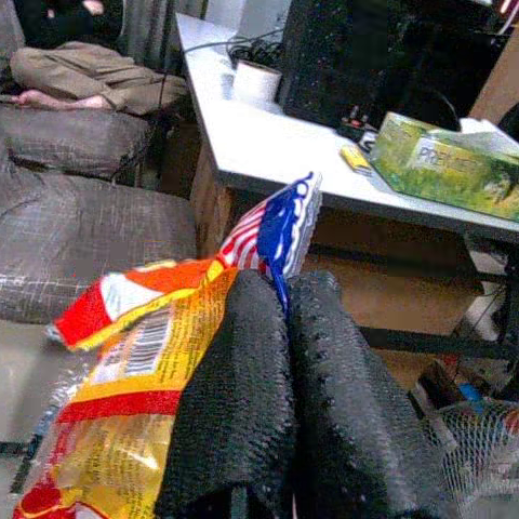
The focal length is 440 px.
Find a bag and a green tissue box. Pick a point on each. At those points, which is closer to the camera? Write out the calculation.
Bag: at (135, 388), depth ≈ 12.3 cm
Green tissue box: at (455, 162), depth ≈ 49.9 cm
Comparison: 12.3 < 49.9
Closer: bag
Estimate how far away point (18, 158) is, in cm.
106.0
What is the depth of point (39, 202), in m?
0.83
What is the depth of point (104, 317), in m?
0.15
